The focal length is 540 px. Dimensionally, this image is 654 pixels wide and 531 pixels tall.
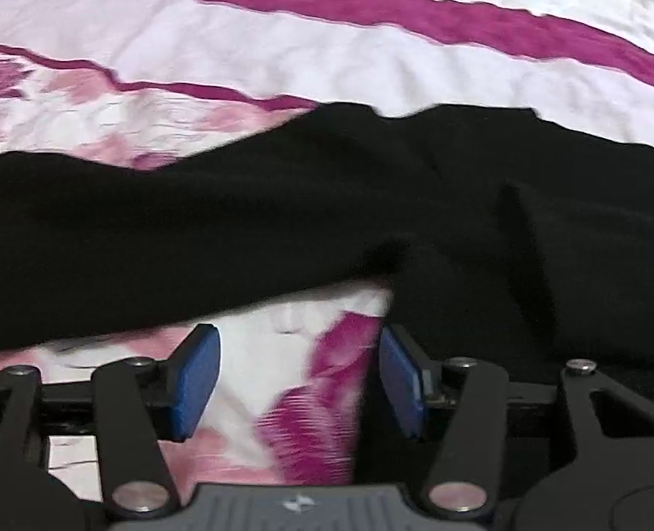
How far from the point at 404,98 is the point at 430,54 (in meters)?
0.110

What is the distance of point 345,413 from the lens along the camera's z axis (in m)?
0.193

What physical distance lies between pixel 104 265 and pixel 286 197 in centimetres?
8.9

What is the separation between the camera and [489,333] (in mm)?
218

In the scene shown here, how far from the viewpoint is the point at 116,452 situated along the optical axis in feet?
0.233

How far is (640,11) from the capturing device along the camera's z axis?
0.656 meters

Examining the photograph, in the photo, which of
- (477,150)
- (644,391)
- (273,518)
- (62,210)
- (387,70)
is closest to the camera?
(273,518)

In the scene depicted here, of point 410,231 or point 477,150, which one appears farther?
point 477,150

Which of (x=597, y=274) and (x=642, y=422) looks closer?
(x=642, y=422)

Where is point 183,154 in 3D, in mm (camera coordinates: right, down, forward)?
(-85, -65, 308)

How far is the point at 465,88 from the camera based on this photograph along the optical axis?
41.1cm

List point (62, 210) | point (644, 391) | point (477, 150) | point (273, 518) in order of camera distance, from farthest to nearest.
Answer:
point (477, 150)
point (62, 210)
point (644, 391)
point (273, 518)

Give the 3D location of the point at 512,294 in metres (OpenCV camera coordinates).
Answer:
(0.084, 0.014, 0.234)

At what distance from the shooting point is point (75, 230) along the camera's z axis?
23.1 cm

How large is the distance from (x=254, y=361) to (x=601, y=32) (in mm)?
640

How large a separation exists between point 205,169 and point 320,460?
0.544ft

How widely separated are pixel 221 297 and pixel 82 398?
0.129 m

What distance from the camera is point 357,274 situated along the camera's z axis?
0.236 m

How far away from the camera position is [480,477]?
0.223ft

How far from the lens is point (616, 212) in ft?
0.943

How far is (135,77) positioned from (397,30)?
266mm

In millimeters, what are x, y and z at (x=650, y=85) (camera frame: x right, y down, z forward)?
(346, -180, 471)

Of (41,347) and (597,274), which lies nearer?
(41,347)
